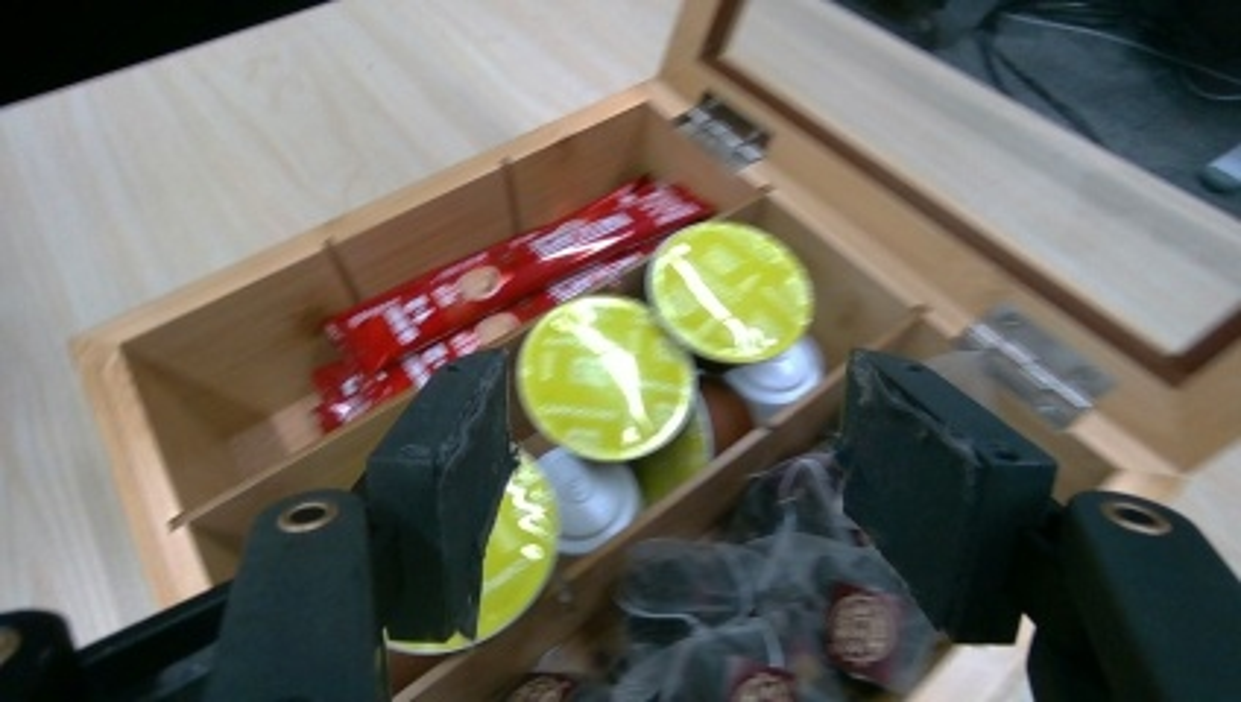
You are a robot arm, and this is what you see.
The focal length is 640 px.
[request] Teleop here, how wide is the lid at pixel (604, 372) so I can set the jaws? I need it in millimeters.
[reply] I'd estimate 47 mm.
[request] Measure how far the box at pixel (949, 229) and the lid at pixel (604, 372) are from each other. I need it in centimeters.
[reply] 11.9 cm
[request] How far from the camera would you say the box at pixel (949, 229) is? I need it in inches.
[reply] Close to 7.9 in.
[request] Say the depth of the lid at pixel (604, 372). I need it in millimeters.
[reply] Depth: 190 mm.
